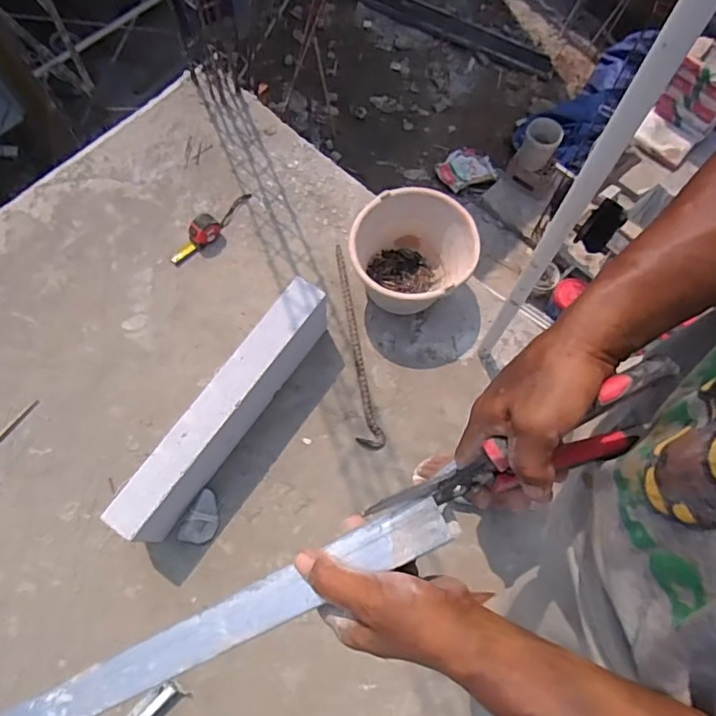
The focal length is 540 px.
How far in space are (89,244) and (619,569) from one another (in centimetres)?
142.9

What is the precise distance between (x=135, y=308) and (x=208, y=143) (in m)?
0.520

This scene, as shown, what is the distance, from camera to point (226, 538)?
3.830 feet

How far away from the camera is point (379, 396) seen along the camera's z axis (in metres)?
1.295

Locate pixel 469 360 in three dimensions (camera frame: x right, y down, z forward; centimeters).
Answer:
(27.3, 0.6, 133.3)

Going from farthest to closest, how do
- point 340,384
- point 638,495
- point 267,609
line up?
1. point 340,384
2. point 267,609
3. point 638,495

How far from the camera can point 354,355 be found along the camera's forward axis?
132.5 centimetres

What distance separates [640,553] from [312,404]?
997 millimetres

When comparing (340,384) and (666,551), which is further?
(340,384)

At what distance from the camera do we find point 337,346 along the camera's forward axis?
1333 millimetres

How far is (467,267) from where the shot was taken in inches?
47.32

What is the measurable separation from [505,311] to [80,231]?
1095mm

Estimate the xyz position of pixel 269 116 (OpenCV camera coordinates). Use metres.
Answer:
(-0.254, -0.697, 1.562)

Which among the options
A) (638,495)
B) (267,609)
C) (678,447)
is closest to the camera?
(678,447)

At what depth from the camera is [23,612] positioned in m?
1.113

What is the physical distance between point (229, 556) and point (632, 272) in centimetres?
105.7

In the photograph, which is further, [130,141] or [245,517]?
[130,141]

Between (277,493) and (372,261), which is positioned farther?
(372,261)

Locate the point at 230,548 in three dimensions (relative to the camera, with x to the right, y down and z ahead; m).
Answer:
(-0.273, 0.407, 1.161)

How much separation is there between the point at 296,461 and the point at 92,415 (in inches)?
19.19

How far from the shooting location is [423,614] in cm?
34.4

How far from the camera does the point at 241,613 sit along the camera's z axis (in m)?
0.398

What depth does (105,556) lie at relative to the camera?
114.6 centimetres
